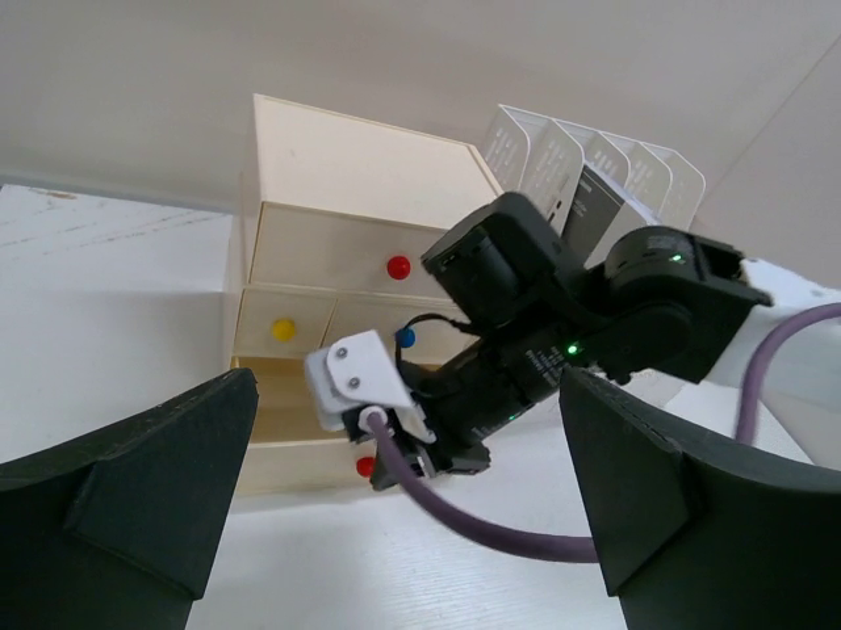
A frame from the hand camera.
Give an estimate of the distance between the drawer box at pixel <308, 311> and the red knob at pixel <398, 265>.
Close to 87 mm.

